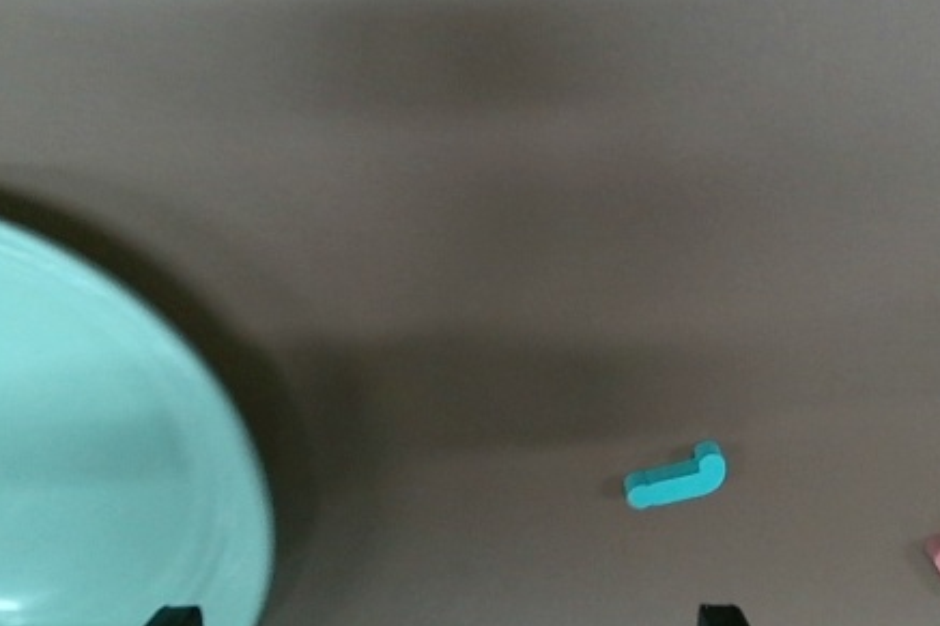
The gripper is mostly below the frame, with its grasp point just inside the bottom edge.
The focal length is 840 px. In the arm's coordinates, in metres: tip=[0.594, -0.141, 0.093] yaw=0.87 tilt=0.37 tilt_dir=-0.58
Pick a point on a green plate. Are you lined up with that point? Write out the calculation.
Green plate: pixel (7, 472)
Where the gripper would land: (455, 369)
Offset right in the picture ≈ -0.138 m
Offset up in the picture ≈ -0.025 m
Picture right, in the arm's axes = (cos(yaw), sin(yaw)) = (cos(0.87), sin(0.87)) = (0.645, 0.764)
Picture up, in the arm's axes = (-sin(yaw), cos(yaw)) = (-0.764, 0.645)
Move = offset right × picture right + offset up × picture up = -0.138 × (0.645, 0.764) + (-0.025) × (-0.764, 0.645) = (-0.070, -0.122) m
New position = tip + move = (0.594, -0.141) + (-0.070, -0.122) = (0.524, -0.263) m
Distance to move = √((-0.070)² + (-0.122)²) = 0.141 m
Lined up (within 0.02 m)? 0.141 ≥ 0.02, so no
